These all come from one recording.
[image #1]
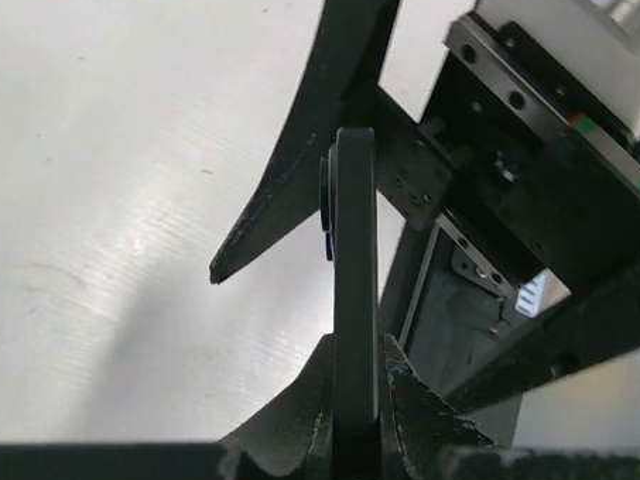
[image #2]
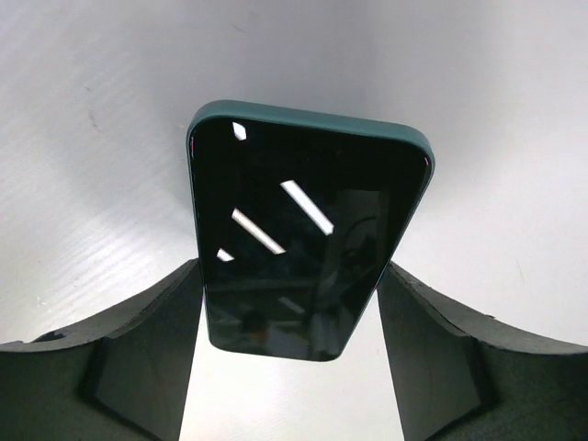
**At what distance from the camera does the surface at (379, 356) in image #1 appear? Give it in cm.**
10.8 cm.

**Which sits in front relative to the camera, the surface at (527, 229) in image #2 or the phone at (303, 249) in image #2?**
The phone at (303, 249) in image #2.

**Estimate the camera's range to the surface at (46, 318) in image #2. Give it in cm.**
18.4 cm.

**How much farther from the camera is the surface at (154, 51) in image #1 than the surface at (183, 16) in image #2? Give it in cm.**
31.3 cm.

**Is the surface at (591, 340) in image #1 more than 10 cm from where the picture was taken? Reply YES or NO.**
YES.

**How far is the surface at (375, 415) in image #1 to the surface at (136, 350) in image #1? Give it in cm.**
30.6 cm.

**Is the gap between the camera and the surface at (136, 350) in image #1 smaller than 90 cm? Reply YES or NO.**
YES.

